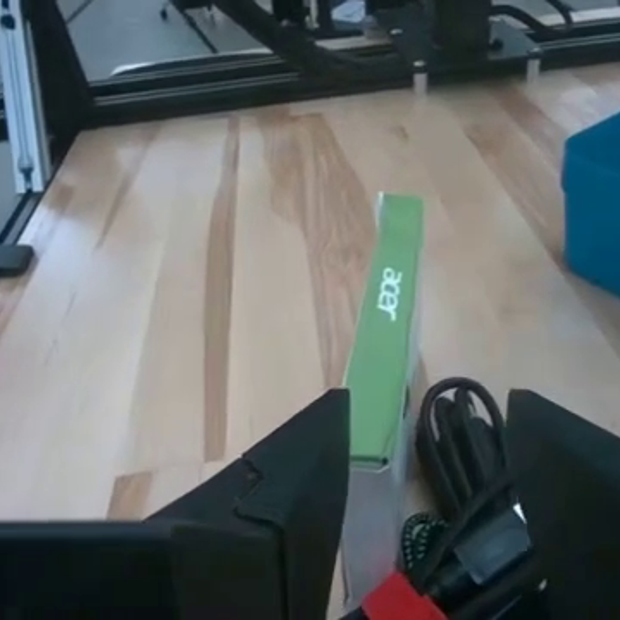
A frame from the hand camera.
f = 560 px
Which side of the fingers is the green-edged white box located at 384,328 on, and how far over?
About 0.9cm to the left.

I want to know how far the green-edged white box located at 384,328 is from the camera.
Maybe 15.1cm.

